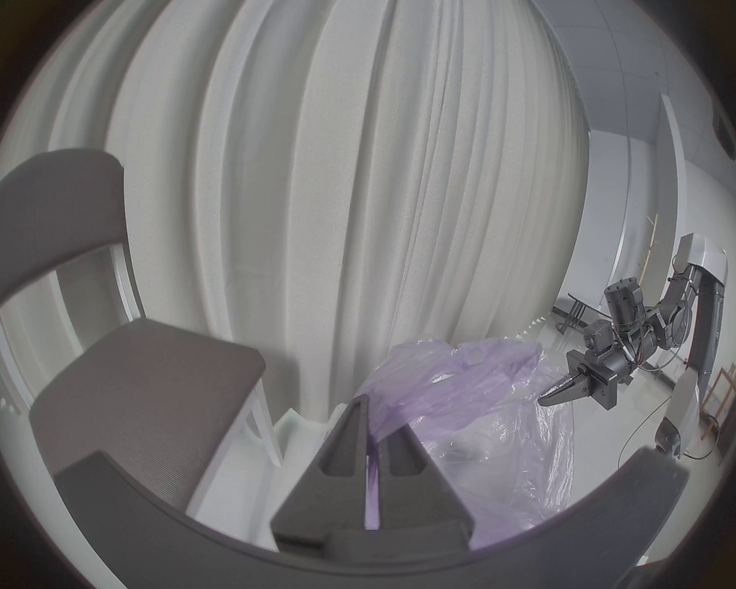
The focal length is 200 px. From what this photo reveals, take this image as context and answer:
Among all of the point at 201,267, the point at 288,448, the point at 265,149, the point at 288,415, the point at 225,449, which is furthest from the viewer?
the point at 288,415

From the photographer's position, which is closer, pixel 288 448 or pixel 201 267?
pixel 201 267

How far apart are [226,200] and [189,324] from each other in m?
0.300

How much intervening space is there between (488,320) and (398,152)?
2.629 feet

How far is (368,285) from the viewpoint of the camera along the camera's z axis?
0.500m

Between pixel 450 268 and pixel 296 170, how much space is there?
19.87 inches

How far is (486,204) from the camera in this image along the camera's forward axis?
0.632 m

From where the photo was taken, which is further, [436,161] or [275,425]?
[275,425]

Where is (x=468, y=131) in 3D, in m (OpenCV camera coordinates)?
(0.276, -0.450, 0.408)

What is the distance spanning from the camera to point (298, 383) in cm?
55.2

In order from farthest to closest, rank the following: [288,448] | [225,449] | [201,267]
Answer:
1. [288,448]
2. [201,267]
3. [225,449]

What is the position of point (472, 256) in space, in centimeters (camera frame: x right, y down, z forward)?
(40.6, -15.1, 70.9)

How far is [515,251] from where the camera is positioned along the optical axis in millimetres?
789

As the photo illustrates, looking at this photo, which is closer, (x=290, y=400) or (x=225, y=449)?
(x=225, y=449)

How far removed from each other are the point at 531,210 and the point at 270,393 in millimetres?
1252

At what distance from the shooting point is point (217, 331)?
353 millimetres

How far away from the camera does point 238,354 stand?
284 millimetres

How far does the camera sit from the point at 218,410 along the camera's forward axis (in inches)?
7.40

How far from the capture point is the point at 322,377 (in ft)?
1.704

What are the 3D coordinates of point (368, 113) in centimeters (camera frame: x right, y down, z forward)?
(0.2, -36.4, 30.7)

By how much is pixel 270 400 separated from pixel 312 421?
0.181 meters

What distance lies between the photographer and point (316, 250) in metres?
0.400

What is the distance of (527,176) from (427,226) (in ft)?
1.941
